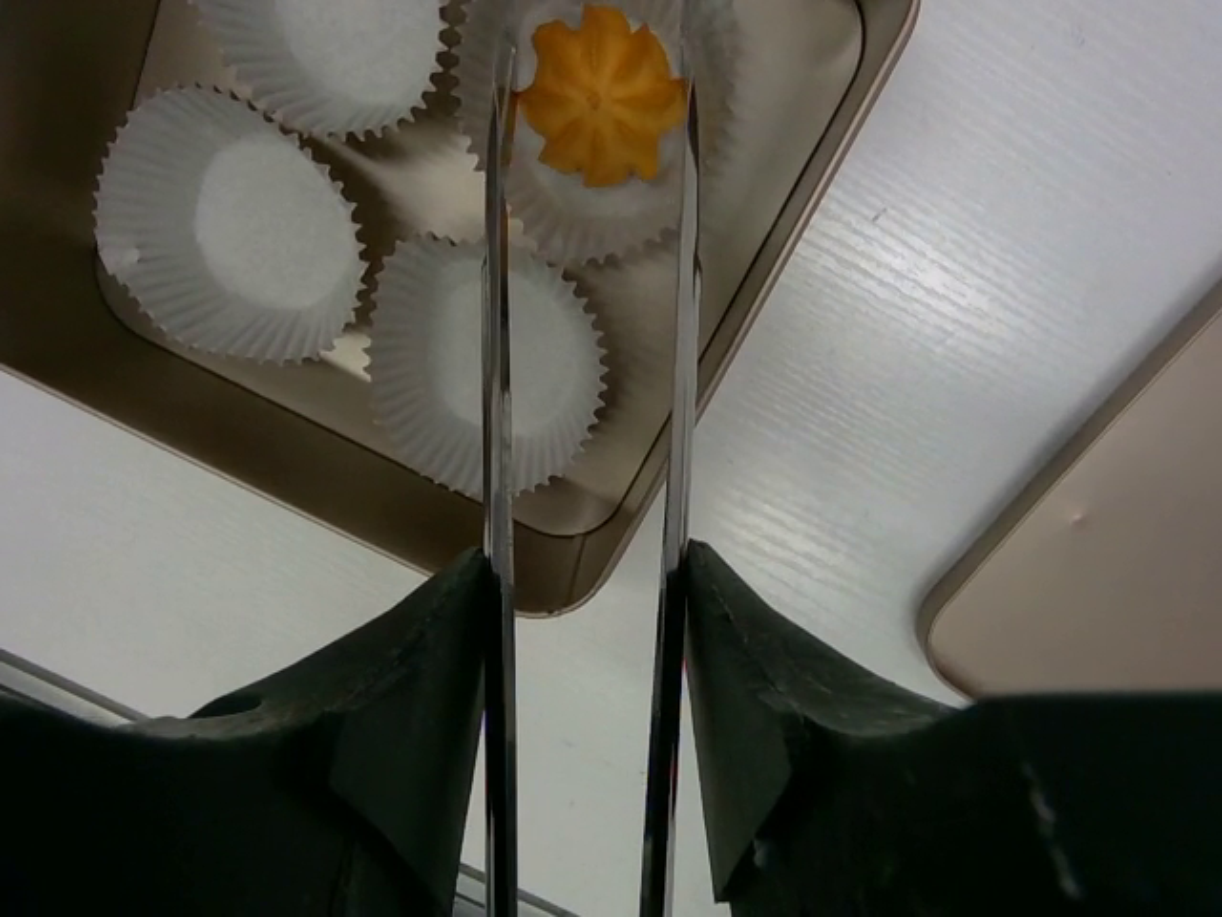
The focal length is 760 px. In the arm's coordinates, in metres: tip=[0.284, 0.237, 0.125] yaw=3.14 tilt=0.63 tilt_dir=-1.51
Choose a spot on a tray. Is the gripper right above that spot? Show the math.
Tray: pixel (294, 434)
Where the gripper would land: (614, 451)
Error right in the picture ≈ -0.099 m
Error up in the picture ≈ 0.009 m
Picture right, in the arm's axes = (cos(yaw), sin(yaw)) = (cos(3.14), sin(3.14)) = (-1.000, 0.002)
Picture up, in the arm's axes = (-sin(yaw), cos(yaw)) = (-0.002, -1.000)
Move = error right * picture right + error up * picture up = -0.099 * (-1.000, 0.002) + 0.009 * (-0.002, -1.000) = (0.099, -0.009) m
New position = tip + move = (0.284, 0.237) + (0.099, -0.009) = (0.383, 0.228) m
Length of the move = sqrt(0.099^2 + (-0.009)^2) = 0.099 m
Lined up (within 0.02 m)? 0.099 >= 0.02, so no
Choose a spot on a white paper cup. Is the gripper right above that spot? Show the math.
White paper cup: pixel (226, 230)
Where the gripper would land: (614, 451)
Error right in the picture ≈ -0.115 m
Error up in the picture ≈ 0.071 m
Picture right, in the arm's axes = (cos(yaw), sin(yaw)) = (cos(3.14), sin(3.14)) = (-1.000, 0.002)
Picture up, in the arm's axes = (-sin(yaw), cos(yaw)) = (-0.002, -1.000)
Move = error right * picture right + error up * picture up = -0.115 * (-1.000, 0.002) + 0.071 * (-0.002, -1.000) = (0.115, -0.071) m
New position = tip + move = (0.284, 0.237) + (0.115, -0.071) = (0.399, 0.166) m
Length of the move = sqrt(0.115^2 + (-0.071)^2) = 0.135 m
Lined up (within 0.02 m)? 0.135 >= 0.02, so no
